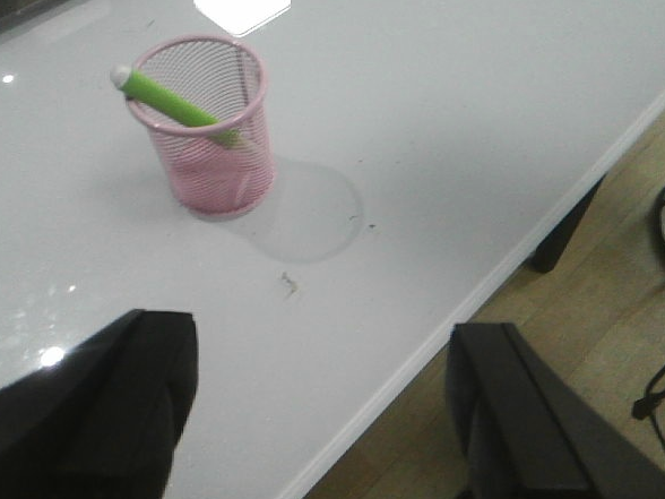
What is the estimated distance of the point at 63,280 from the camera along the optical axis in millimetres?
386

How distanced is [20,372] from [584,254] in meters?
1.157

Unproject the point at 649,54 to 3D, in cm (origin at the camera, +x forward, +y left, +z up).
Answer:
(49.4, -28.3, 17.4)

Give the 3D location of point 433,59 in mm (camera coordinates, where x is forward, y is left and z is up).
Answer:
(492, -90, 170)

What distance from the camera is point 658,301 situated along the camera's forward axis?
1176mm

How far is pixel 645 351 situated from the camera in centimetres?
112.5

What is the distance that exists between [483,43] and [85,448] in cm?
50.6

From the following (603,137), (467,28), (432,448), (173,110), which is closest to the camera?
(173,110)

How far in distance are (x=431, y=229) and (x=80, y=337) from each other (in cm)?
25.0

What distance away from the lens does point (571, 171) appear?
429 mm

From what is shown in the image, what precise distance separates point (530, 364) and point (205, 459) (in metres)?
0.275

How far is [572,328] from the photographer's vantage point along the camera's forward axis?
3.771 ft

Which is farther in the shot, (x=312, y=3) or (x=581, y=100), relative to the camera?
(x=312, y=3)

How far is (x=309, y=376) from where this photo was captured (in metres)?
0.352

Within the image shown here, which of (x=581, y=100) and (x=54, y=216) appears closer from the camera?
(x=54, y=216)

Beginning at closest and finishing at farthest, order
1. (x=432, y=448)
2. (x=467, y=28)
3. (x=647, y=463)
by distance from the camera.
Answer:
(x=647, y=463) < (x=467, y=28) < (x=432, y=448)

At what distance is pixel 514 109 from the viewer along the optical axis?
461 millimetres

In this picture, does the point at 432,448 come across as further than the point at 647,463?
Yes

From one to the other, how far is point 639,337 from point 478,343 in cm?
120.3

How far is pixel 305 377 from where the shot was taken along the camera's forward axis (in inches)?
13.84

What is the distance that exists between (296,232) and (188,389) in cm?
29.8

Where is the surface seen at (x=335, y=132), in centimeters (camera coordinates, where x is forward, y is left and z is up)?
(45.0, -0.2, 9.5)

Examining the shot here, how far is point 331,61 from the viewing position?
49.1 cm
